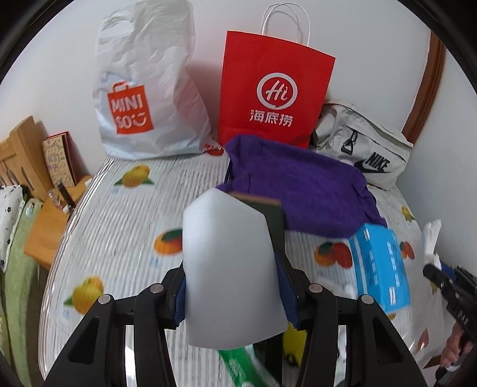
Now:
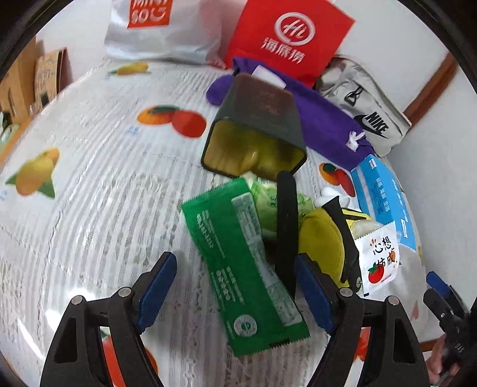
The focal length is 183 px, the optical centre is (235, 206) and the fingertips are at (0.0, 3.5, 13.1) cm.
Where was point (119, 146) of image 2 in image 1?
[148, 279]
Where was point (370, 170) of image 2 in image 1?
[365, 241]
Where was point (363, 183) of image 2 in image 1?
[358, 254]
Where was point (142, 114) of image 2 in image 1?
[157, 242]
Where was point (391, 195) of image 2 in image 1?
[384, 263]
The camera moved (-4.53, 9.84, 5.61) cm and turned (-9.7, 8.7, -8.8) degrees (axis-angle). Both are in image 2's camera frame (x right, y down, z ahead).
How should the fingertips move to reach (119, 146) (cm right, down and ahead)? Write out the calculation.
Match in image 1: (148, 279)
Lens distortion: too large to triangulate
Estimated depth ≈ 14.5 cm
Right of the camera ≈ -11.3 cm
Down from the camera ≈ -5.8 cm
From the fingertips = (right, down, depth) - fingertips = (-11.3, -5.8, 14.5) - (0.0, 3.5, 13.1) = (-11.3, -9.3, 1.4) cm
Between the fingers? no
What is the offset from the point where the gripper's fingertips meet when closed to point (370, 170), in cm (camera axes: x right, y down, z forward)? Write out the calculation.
Match in image 1: (365, 241)
Lens distortion: too large to triangulate
Estimated depth ≈ 22.4 cm
Right of the camera ≈ 21.0 cm
Down from the camera ≈ -5.7 cm
From the fingertips = (right, down, depth) - fingertips = (21.0, -5.7, 22.4) - (0.0, 3.5, 13.1) = (21.0, -9.2, 9.3) cm
Between the fingers? no
